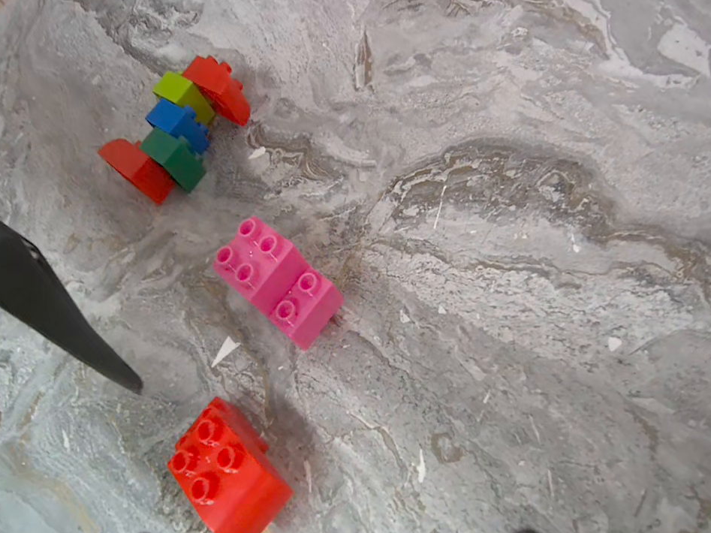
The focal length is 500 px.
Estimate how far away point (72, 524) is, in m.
0.280
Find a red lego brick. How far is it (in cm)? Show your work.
Position in the image: (219, 464)
Opposite edges: (191, 428), (268, 523)
Size in pixels = sqrt((268 - 191)^2 + (523 - 428)^2) = 122 px
Actual size ≈ 5.2 cm
Distance = focal length * actual size / size in pixels = 500 * 5.2 / 122 = 21.3 cm
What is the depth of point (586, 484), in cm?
20.6
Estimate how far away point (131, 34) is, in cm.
48.0
